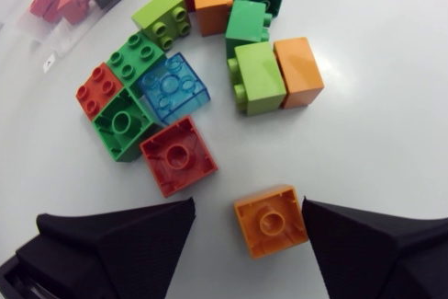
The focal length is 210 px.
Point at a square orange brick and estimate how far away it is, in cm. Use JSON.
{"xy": [212, 9], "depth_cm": 10.4}
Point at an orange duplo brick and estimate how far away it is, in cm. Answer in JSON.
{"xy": [269, 215], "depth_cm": 10.7}
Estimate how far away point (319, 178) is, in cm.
12.5
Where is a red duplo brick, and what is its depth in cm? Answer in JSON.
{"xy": [102, 86], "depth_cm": 10.0}
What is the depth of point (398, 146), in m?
0.131
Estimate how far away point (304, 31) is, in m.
0.135
